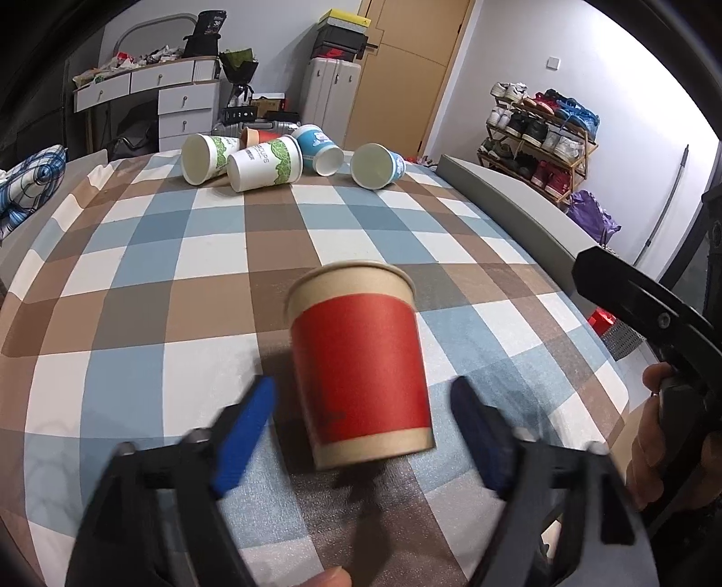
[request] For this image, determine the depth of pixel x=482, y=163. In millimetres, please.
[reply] 1506 millimetres
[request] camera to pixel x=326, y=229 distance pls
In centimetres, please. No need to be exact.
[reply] 28 centimetres
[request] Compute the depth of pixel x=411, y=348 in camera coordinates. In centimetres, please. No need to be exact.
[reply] 11 centimetres
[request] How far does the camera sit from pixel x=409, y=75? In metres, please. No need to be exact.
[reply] 1.59 metres
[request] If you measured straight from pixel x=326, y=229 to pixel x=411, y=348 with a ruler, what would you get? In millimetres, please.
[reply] 198 millimetres
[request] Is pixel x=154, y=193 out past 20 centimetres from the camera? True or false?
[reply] true
